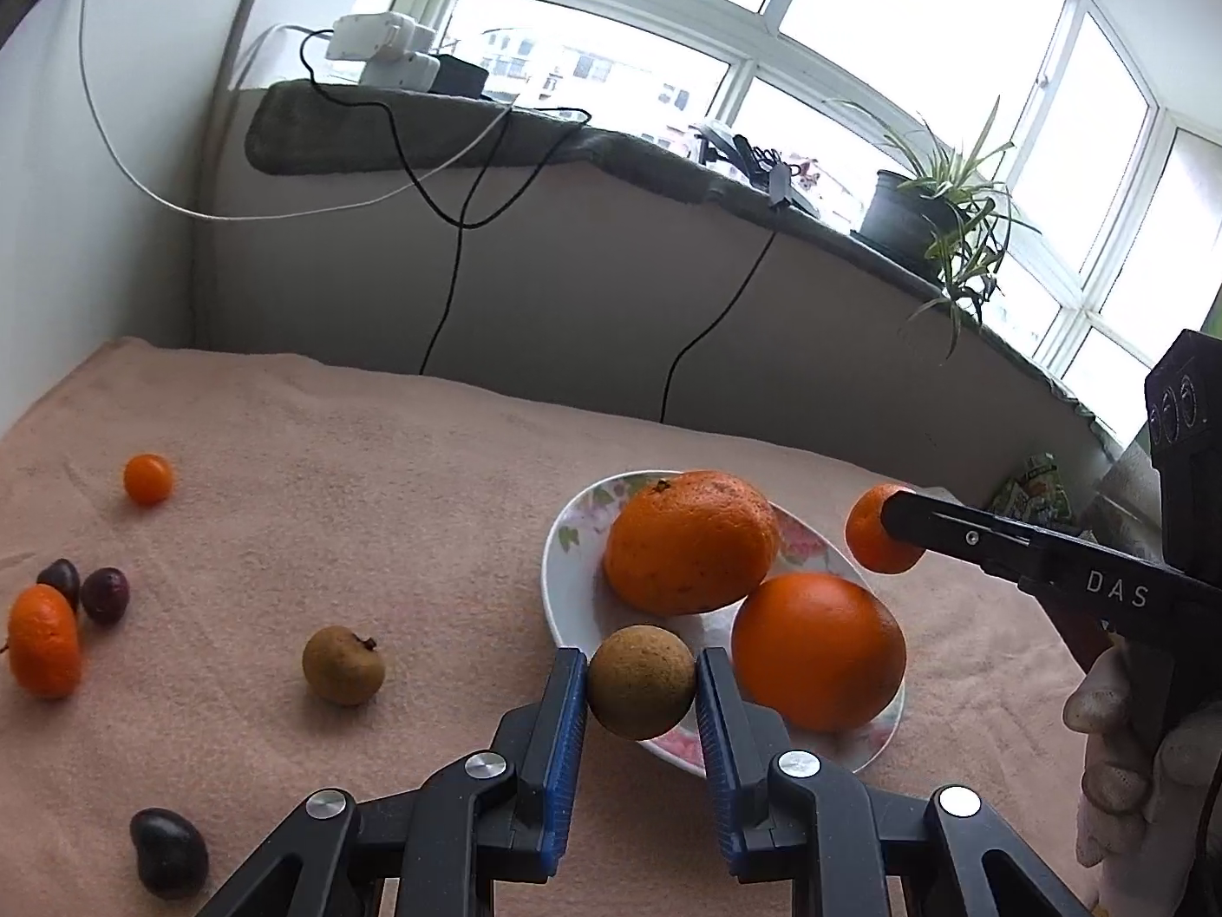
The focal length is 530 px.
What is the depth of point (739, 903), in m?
0.15
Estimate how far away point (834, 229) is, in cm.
45.8
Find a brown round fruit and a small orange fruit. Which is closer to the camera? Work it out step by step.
Brown round fruit: at (640, 687), depth ≈ 11.0 cm
Small orange fruit: at (818, 652), depth ≈ 18.4 cm
Compare the depths: 11.0 < 18.4
Answer: brown round fruit
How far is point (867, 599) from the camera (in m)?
0.20
